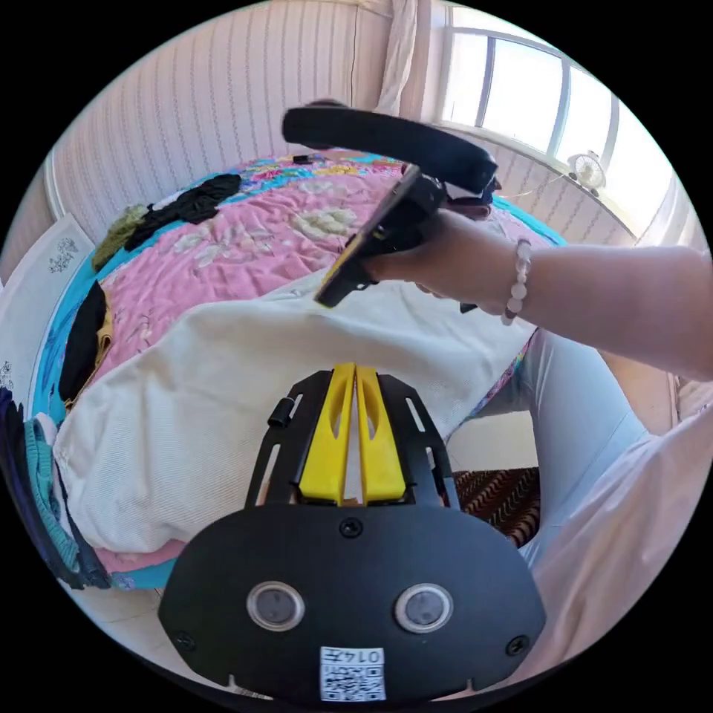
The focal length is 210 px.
What depth would a depth sensor at the camera report for the spot at pixel <513, 480>? Give it in centimeters. 36.8 cm
The spot at pixel <498, 425> and the spot at pixel <449, 371>: which one is nearer to the camera? the spot at pixel <449, 371>
distance from camera to the spot at pixel <515, 463>? Give it in centimeters. 82.1 cm
Depth of the spot at pixel <489, 406> minus depth of the spot at pixel <418, 448>? Give it in centimeters. 48.3 cm
Guess how far the spot at pixel <232, 242> is from the lens. Give it in centimeters. 43.2 cm
